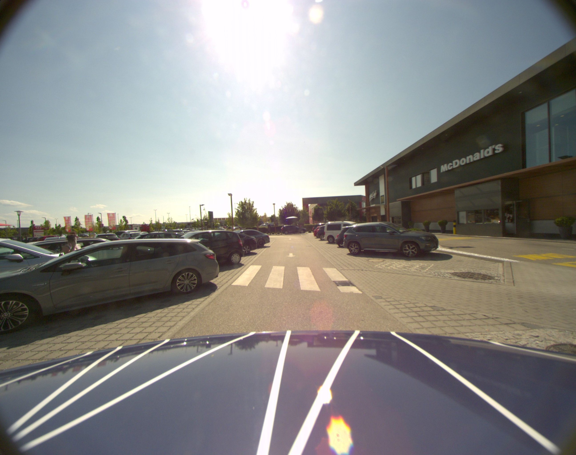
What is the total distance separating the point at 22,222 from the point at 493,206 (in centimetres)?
4462

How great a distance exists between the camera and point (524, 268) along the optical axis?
6233 mm

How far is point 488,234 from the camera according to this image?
46.4 ft

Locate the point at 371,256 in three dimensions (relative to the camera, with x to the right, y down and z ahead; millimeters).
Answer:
(4228, 1381, 10337)

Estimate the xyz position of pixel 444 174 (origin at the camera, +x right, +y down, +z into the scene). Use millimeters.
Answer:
(14843, -5317, 19328)

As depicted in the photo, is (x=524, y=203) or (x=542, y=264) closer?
(x=542, y=264)

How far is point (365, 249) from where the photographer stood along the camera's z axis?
10125mm

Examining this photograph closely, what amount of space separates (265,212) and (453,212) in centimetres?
6064

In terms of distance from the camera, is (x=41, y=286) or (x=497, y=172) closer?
(x=41, y=286)

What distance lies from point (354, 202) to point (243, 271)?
71899mm

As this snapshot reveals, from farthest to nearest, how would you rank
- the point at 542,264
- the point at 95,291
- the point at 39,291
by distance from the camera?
1. the point at 542,264
2. the point at 95,291
3. the point at 39,291

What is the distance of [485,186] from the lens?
46.1ft

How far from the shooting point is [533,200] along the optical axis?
1238 centimetres

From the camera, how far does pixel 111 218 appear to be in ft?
158

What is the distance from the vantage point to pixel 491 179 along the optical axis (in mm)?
13237

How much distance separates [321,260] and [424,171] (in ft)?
63.2

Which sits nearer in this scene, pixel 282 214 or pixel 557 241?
pixel 557 241

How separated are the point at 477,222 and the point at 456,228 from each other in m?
1.33

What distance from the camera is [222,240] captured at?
10068mm

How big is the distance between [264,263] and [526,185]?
16.9m

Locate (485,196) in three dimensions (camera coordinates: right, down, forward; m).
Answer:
(13.71, -2.33, 14.13)

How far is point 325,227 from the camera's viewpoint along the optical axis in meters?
17.8

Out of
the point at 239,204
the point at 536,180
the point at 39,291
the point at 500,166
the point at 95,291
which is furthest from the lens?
the point at 239,204
